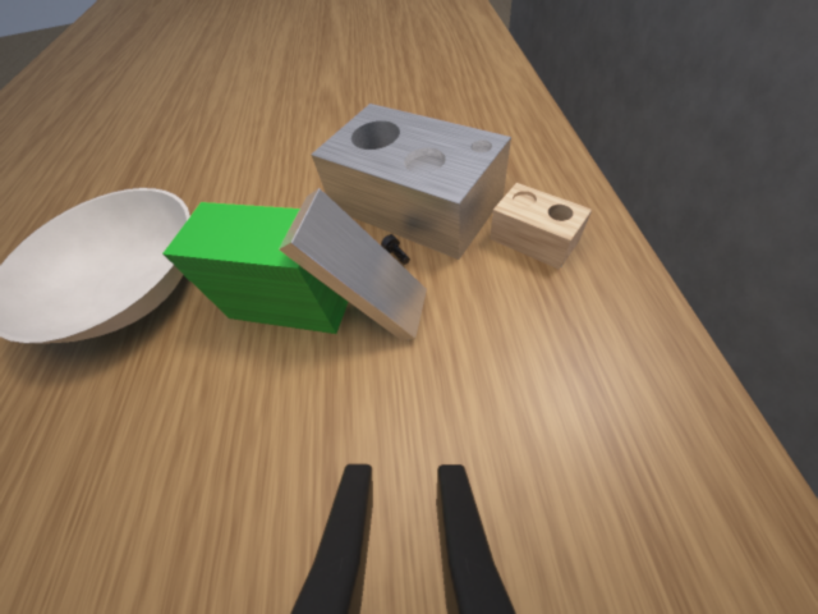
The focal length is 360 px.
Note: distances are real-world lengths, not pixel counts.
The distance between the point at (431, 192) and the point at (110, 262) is 32 cm.
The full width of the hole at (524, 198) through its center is 2 cm.
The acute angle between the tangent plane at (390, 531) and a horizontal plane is 0 deg.
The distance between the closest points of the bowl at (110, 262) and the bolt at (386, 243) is 16 cm.
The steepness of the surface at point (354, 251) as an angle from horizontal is 57 deg.
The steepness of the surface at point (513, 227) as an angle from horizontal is 90 deg.
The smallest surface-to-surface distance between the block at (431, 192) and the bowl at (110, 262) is 11 cm.
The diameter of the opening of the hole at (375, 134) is 4 cm.
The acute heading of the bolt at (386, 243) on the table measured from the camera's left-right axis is 56 deg.
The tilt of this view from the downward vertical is 34 deg.
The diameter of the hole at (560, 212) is 2 cm.
